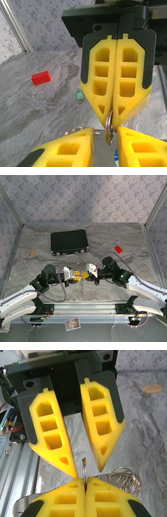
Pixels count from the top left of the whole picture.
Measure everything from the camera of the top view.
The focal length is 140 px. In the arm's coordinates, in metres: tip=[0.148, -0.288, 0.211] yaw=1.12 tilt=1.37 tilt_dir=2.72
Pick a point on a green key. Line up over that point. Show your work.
Green key: at (79, 95)
Spot straight below the gripper: (104, 135)
Error right in the picture ≈ -0.101 m
Error up in the picture ≈ 0.255 m
Picture right, in the arm's axes = (cos(yaw), sin(yaw)) = (cos(1.12), sin(1.12)) = (0.436, 0.900)
Picture up, in the arm's axes = (-sin(yaw), cos(yaw)) = (-0.900, 0.436)
Move = error right × picture right + error up × picture up = -0.101 × (0.436, 0.900) + 0.255 × (-0.900, 0.436) = (-0.274, 0.020) m
Goal = tip + move = (0.148, -0.288) + (-0.274, 0.020) = (-0.126, -0.268) m
Distance to move = √((-0.274)² + 0.020²) = 0.275 m
Lined up to begin with (within 0.02 m)? 0.275 ≥ 0.02, so no
